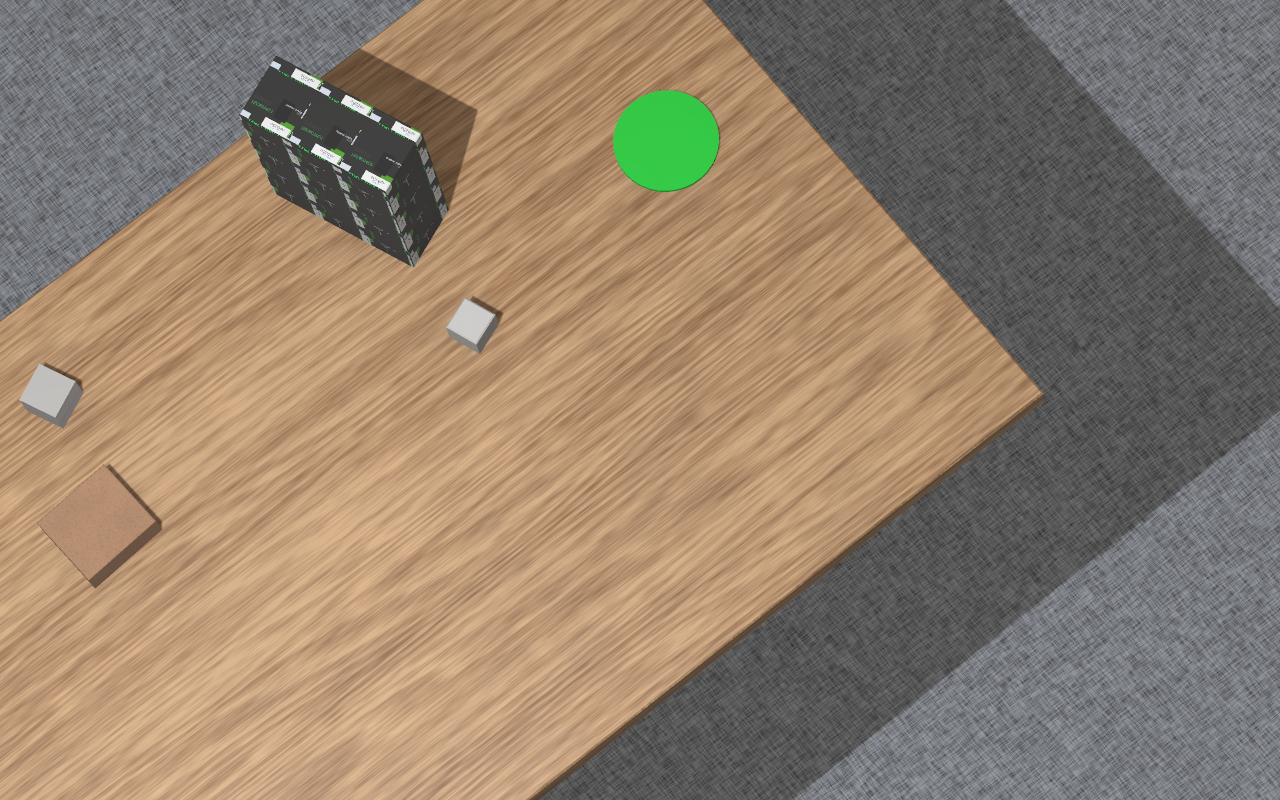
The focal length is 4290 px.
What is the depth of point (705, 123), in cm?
389.3
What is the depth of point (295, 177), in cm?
380.2
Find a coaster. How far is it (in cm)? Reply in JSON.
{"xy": [666, 141], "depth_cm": 389.1}
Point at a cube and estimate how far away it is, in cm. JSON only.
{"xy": [472, 325], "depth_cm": 382.6}
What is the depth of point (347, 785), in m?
3.752
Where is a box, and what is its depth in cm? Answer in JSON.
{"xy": [345, 161], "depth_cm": 368.4}
